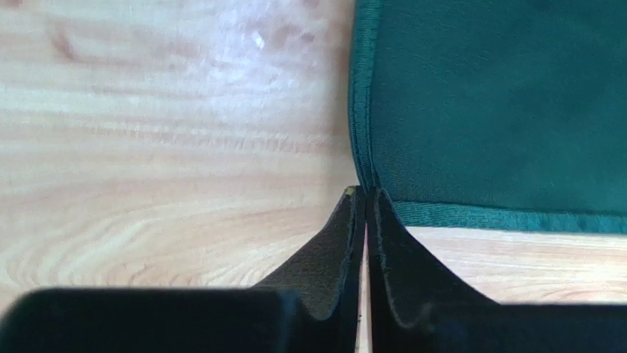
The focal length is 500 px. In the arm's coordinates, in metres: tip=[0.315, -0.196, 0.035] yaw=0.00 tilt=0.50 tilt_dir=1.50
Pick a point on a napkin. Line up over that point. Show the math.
Napkin: pixel (608, 41)
Going straight down, the gripper lands at: (364, 169)
Offset right in the image: about 0.077 m
Offset up in the image: about 0.044 m
Image right, in the arm's axes = (cos(yaw), sin(yaw)) = (cos(0.00), sin(0.00)) = (1.000, 0.000)
Image up, in the arm's axes = (-sin(yaw), cos(yaw)) = (0.000, 1.000)
Move = offset right * image right + offset up * image up = 0.077 * (1.000, 0.000) + 0.044 * (0.000, 1.000) = (0.077, 0.044) m
Goal = tip + move = (0.315, -0.196) + (0.077, 0.044) = (0.392, -0.152) m
Distance to move = sqrt(0.077^2 + 0.044^2) = 0.089 m
Already lined up (within 0.02 m)? 0.089 >= 0.02, so no
